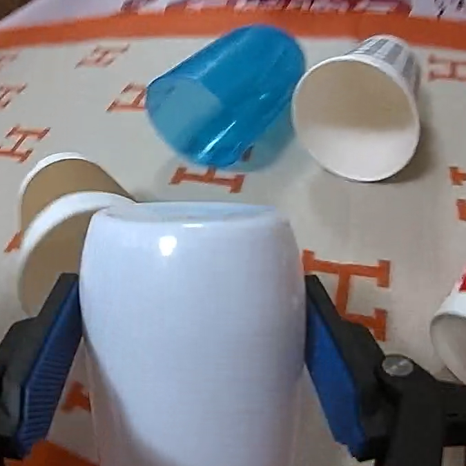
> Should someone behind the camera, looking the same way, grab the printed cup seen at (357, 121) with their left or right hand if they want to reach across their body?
Left.
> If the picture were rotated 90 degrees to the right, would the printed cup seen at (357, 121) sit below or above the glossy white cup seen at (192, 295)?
Below.
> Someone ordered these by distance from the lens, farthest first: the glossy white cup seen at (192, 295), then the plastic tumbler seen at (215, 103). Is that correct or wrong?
Wrong.
